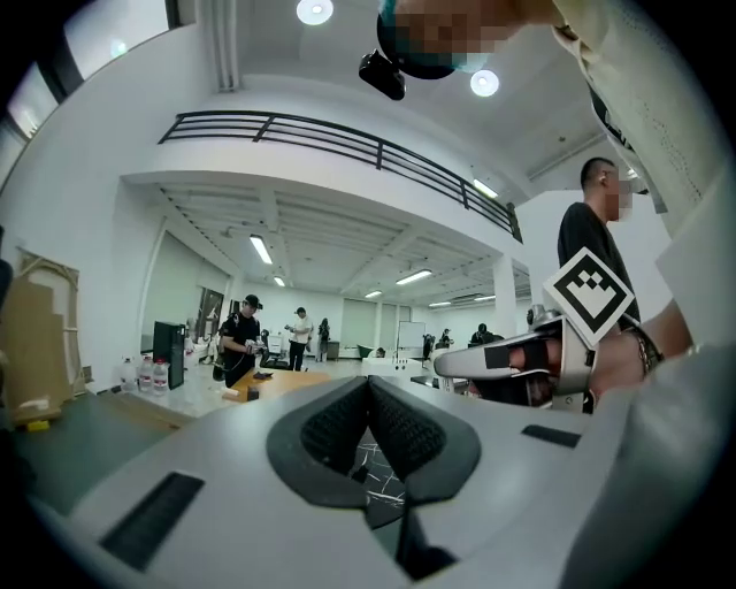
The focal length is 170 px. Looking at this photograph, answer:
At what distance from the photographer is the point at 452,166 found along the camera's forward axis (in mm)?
2934

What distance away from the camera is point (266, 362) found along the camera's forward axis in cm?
337.2

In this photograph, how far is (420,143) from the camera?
8.880ft

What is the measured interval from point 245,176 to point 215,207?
4.954 feet

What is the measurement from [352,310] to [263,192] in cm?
509.9

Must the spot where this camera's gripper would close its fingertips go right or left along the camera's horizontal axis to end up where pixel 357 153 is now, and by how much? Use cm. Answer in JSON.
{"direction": "left", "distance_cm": 15.2}

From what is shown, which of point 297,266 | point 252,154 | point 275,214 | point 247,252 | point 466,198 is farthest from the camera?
point 297,266

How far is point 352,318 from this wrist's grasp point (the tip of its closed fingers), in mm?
6393

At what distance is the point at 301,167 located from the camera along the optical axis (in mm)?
1510

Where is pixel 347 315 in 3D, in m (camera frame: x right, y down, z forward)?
(-0.730, 0.881, 6.389)

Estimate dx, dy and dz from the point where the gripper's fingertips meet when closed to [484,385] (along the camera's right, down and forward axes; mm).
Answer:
(108, 39, 30)

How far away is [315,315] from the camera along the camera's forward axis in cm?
651.4

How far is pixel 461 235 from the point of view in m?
2.180

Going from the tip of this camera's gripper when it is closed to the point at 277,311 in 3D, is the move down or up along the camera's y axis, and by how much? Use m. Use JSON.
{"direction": "down", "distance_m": 0.662}

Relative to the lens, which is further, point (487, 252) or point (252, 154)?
point (487, 252)

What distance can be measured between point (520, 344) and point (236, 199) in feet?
10.252

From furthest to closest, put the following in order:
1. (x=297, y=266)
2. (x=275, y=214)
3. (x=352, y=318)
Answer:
(x=352, y=318)
(x=297, y=266)
(x=275, y=214)

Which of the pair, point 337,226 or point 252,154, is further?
point 337,226

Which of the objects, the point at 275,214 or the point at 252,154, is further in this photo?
the point at 275,214

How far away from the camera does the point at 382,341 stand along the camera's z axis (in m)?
6.206

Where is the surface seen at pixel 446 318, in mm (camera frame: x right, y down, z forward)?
(2993, 980, 6181)

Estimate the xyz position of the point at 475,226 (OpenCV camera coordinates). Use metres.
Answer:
(1.630, -1.001, 2.283)

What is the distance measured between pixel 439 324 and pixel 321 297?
15.338 ft

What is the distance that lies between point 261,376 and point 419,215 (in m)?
2.641

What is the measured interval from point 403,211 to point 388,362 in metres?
3.783

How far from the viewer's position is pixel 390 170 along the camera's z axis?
217.5 centimetres

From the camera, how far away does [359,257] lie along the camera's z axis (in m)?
3.923
